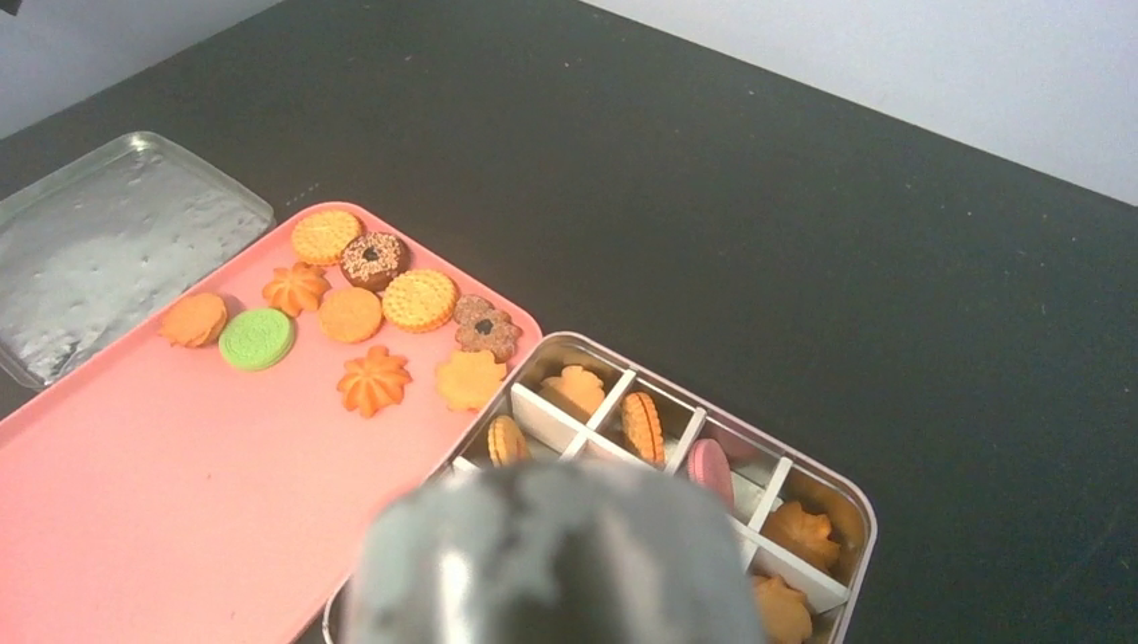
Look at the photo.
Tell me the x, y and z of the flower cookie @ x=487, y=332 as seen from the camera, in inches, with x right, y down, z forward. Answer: -1.8, 0.2, 14.2
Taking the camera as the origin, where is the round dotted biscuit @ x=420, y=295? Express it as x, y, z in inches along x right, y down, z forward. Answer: -3.6, -0.7, 14.8
